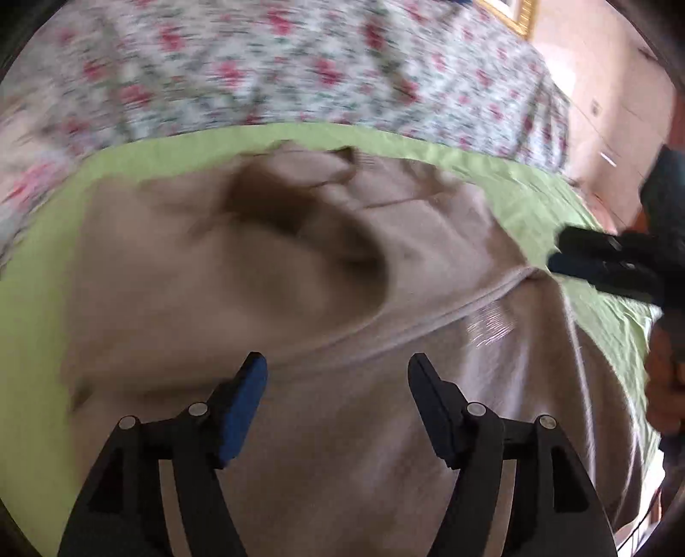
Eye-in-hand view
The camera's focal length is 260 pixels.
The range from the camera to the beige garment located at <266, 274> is nineteen centimetres.
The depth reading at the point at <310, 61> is twenty-eight centimetres.
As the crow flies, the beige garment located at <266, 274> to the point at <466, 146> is fifty-four centimetres.
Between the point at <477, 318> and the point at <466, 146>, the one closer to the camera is the point at <477, 318>.
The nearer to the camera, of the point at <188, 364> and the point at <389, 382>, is the point at <188, 364>.
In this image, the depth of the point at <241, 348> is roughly fifteen centimetres.
